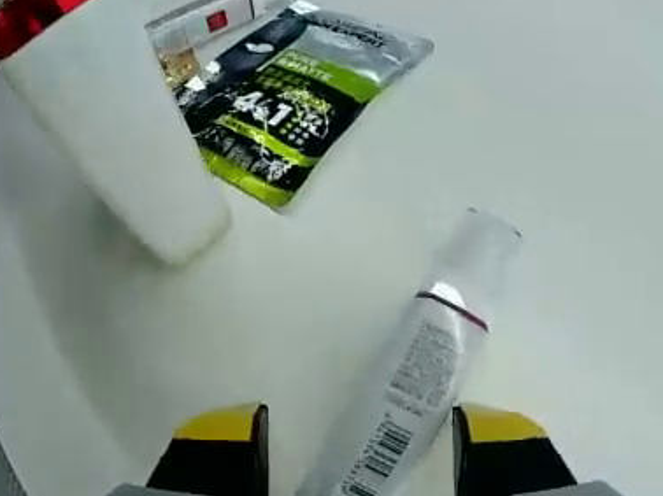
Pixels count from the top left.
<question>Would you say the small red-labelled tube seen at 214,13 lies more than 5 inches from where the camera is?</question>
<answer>yes</answer>
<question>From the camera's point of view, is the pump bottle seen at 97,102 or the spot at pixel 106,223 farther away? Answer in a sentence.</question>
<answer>The spot at pixel 106,223 is farther.</answer>
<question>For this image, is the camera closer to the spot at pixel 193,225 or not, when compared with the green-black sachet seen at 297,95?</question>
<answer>yes</answer>
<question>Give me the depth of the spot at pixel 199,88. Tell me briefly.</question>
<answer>8.1 inches or so.</answer>
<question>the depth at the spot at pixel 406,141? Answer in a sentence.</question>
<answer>The depth is 7.0 inches.</answer>
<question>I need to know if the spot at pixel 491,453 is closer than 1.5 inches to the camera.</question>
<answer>no</answer>
